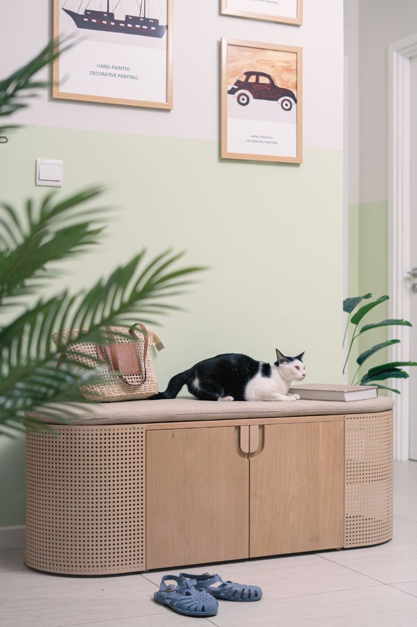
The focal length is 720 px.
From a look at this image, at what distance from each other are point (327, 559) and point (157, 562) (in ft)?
1.83

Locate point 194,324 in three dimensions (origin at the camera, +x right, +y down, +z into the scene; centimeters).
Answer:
(-5, 4, 270)

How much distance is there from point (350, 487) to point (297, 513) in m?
0.21

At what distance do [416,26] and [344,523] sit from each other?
290 cm

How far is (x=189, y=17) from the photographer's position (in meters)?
2.68

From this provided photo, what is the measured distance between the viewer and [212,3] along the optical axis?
2721 millimetres

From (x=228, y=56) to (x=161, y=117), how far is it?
36 centimetres

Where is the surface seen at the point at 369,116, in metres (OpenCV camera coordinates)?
(0.97, -1.19, 4.30)

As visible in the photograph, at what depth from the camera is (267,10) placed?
2.79 metres

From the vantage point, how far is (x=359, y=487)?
7.91 ft

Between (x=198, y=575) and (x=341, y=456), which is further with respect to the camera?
(x=341, y=456)

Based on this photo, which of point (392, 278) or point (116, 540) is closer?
point (116, 540)

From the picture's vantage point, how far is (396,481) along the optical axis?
136 inches

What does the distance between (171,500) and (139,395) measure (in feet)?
1.27

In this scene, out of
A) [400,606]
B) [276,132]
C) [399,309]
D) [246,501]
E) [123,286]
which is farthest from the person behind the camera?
[399,309]

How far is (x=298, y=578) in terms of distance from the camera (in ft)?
6.91

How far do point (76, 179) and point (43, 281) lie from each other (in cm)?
42

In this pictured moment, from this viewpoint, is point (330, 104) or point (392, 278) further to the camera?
point (392, 278)

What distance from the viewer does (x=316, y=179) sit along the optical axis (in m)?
2.90

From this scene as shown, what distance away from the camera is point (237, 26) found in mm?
2752

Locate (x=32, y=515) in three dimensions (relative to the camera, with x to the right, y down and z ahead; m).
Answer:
(-0.53, 0.61, 2.17)

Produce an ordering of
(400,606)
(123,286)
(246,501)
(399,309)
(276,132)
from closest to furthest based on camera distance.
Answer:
(123,286) < (400,606) < (246,501) < (276,132) < (399,309)

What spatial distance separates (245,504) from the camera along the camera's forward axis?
2.26 metres
